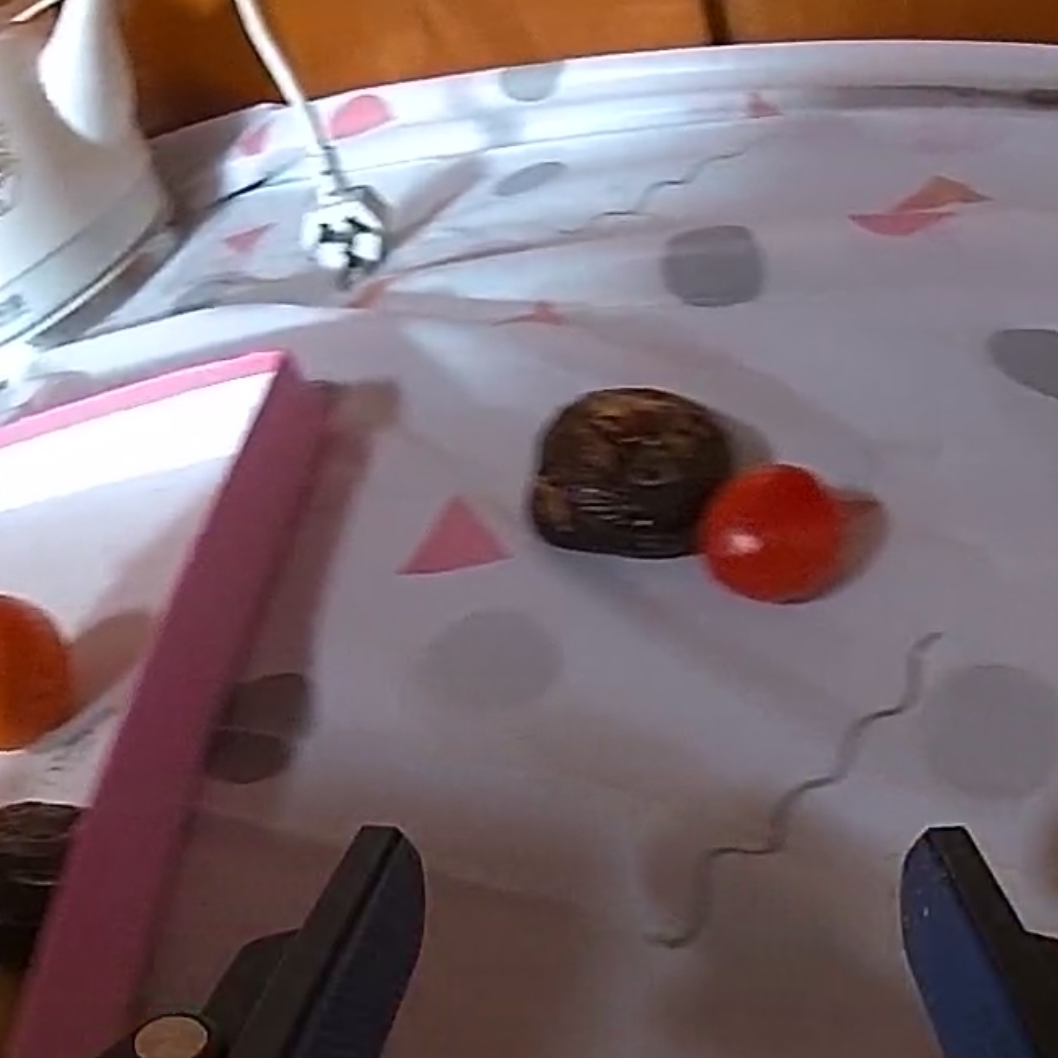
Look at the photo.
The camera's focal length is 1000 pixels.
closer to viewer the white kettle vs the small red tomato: The small red tomato
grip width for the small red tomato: 29 mm
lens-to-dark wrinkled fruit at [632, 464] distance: 215 mm
